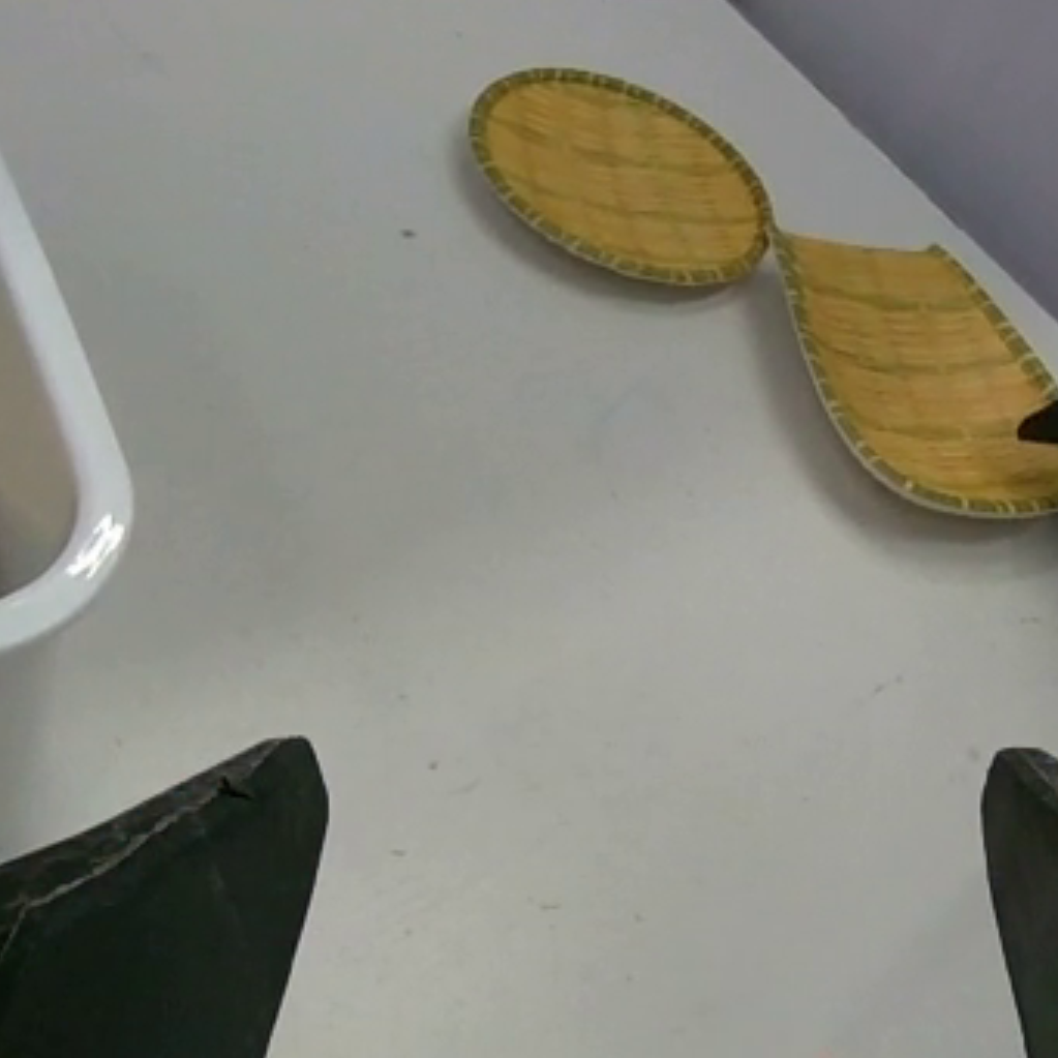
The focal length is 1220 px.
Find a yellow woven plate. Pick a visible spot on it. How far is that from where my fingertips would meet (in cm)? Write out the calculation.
Where the fingertips would meet: pixel (646, 772), depth: about 14.9 cm
Yellow woven plate: pixel (606, 165), depth: about 70.0 cm
Forward = object depth - fingertip depth = 70.0 - 14.9 = 55.1 cm
Right of the fingertips: about -4.3 cm
Down from the fingertips: about -28.7 cm
Total distance = sqrt(forward^2 + right^2 + down^2) = sqrt(55.1^2 + (-4.3)^2 + (-28.7)^2) = 62.3 cm
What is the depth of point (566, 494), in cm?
55.2
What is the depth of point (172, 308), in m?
0.52
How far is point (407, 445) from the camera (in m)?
0.53
